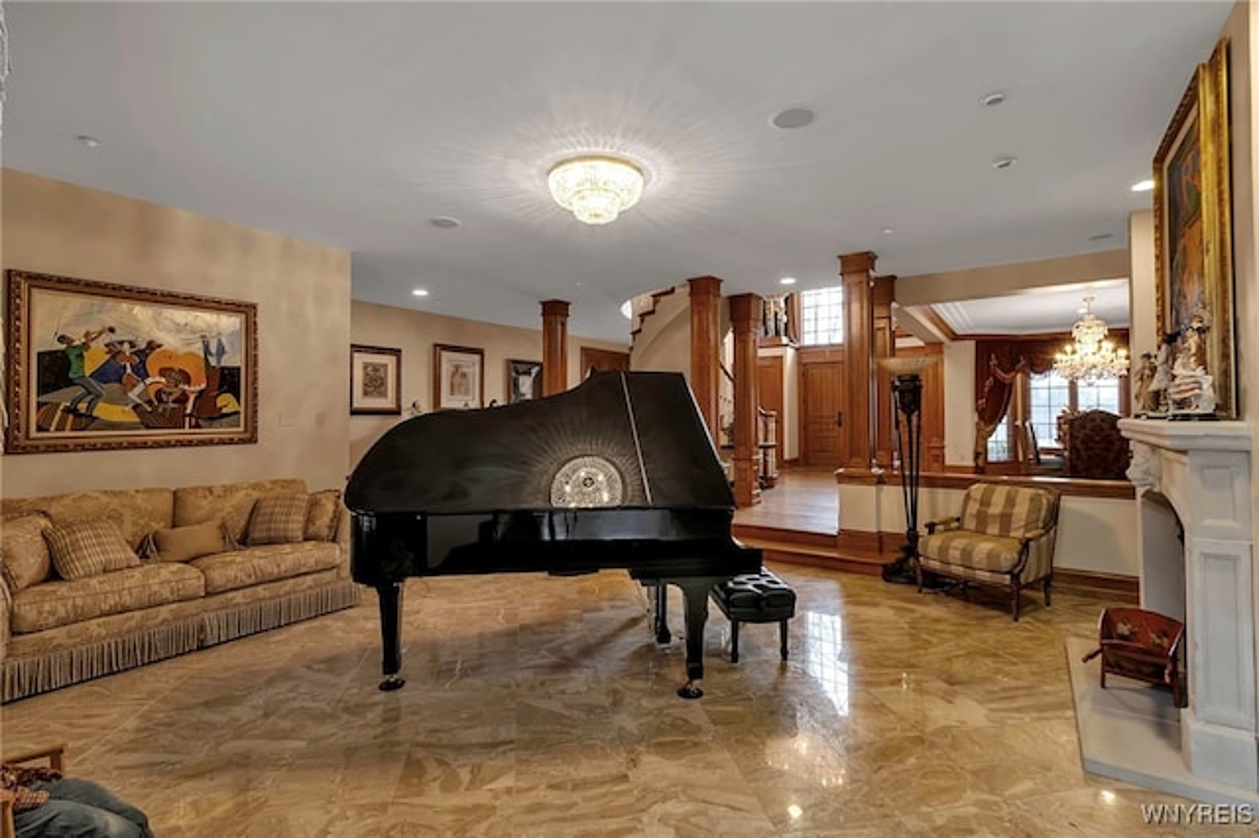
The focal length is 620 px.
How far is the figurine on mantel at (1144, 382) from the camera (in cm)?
333.4
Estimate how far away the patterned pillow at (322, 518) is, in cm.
449.2
